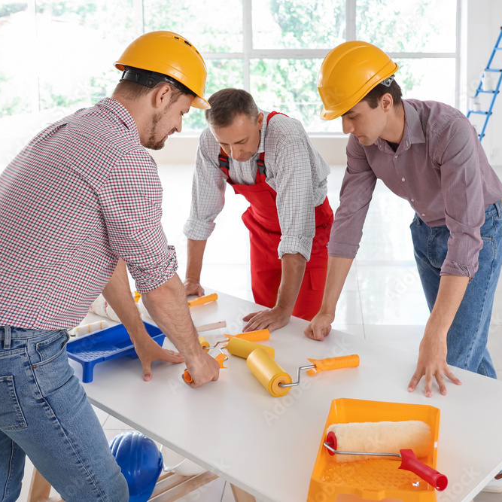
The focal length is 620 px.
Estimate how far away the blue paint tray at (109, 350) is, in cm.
181.2
